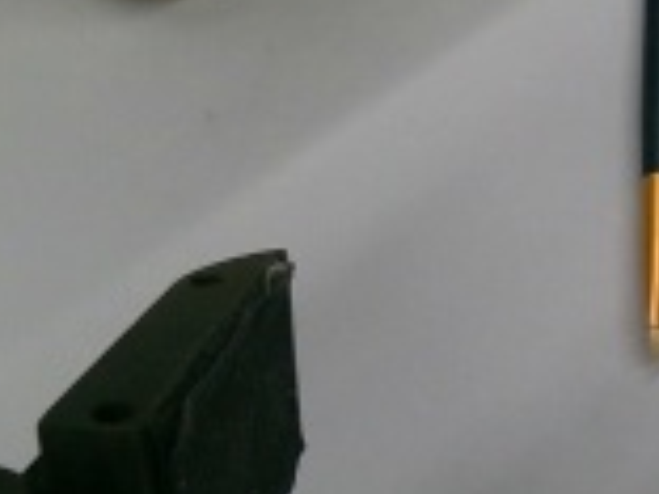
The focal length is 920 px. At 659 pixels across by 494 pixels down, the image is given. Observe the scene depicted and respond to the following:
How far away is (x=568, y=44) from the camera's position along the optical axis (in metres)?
0.21

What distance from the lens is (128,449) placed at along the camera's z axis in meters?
0.07

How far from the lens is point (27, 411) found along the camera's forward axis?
0.629ft

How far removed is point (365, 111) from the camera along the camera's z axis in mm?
211

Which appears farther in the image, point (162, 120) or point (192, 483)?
point (162, 120)

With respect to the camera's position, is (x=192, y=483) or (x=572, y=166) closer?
(x=192, y=483)

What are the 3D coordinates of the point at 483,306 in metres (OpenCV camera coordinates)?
(0.032, 0.012, 0.188)

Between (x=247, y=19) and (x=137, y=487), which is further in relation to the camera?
(x=247, y=19)

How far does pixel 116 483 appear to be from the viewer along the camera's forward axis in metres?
0.07

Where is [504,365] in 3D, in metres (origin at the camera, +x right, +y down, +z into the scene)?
(0.035, 0.024, 0.182)

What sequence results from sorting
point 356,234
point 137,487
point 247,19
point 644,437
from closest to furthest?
point 137,487, point 644,437, point 356,234, point 247,19

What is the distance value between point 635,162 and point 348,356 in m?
0.08

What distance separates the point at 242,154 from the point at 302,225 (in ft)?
0.07

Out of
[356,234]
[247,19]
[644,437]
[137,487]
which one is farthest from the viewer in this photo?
[247,19]

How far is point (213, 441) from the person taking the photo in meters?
0.08

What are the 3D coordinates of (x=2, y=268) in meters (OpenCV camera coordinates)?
(-0.065, 0.005, 0.206)

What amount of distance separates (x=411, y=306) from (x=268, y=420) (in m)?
0.10

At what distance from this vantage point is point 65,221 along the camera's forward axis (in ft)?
0.69

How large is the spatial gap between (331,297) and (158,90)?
0.211 ft

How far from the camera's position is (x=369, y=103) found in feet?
0.70

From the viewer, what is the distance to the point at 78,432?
73mm

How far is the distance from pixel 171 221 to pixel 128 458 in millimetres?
137
